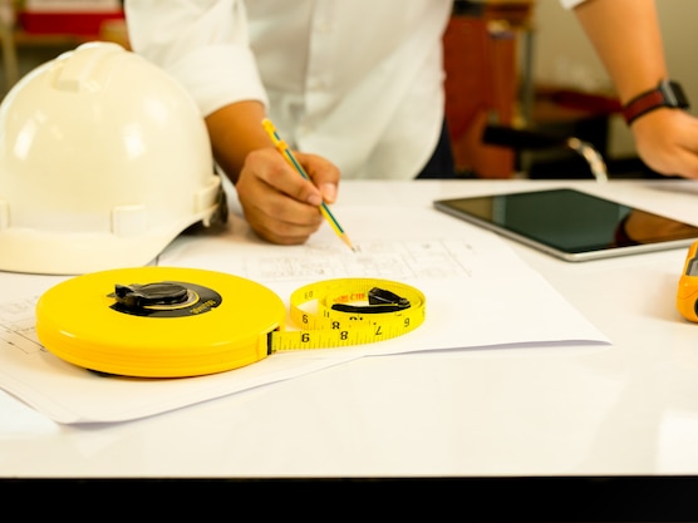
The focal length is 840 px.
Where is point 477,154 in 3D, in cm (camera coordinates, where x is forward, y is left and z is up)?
(221, -34, 28)

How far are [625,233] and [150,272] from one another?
0.50 meters

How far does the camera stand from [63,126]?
716 millimetres

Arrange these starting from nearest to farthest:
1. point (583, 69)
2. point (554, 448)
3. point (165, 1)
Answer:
point (554, 448)
point (165, 1)
point (583, 69)

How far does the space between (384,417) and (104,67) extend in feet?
1.47

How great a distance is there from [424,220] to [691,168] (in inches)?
15.5

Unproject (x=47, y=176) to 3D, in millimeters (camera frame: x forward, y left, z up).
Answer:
(722, 260, 74)

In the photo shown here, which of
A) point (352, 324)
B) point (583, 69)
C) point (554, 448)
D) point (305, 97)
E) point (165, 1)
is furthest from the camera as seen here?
point (583, 69)

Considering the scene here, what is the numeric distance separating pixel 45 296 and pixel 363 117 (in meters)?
0.82

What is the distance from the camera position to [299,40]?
1.24 metres

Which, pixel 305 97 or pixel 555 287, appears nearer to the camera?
pixel 555 287

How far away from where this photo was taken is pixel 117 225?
746 mm

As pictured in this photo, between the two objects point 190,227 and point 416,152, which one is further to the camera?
point 416,152

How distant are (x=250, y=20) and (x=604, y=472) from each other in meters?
0.99

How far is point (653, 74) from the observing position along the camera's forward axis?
3.85ft

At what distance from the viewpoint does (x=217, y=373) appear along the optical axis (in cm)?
53

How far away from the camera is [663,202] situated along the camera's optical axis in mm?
1063

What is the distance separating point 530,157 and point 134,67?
129 inches

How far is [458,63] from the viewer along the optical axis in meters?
2.15

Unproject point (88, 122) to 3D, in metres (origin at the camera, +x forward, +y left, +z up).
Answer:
(0.72, 0.22, 0.12)

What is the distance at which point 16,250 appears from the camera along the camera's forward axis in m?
0.74

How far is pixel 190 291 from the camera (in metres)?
0.58
